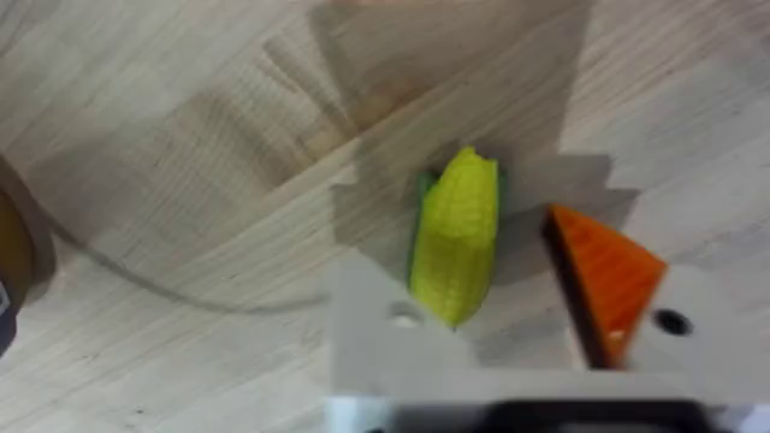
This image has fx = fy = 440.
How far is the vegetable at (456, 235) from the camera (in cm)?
16.7
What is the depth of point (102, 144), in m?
0.172
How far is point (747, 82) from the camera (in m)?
0.168
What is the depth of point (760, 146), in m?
0.181
